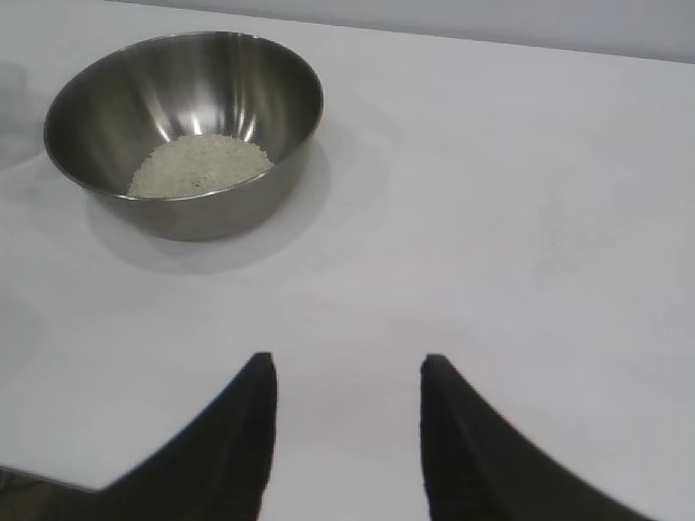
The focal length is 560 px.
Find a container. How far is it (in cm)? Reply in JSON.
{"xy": [185, 131], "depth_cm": 47.2}
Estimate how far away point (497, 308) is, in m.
0.37
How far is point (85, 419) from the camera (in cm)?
32.5
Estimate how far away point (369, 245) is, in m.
0.41
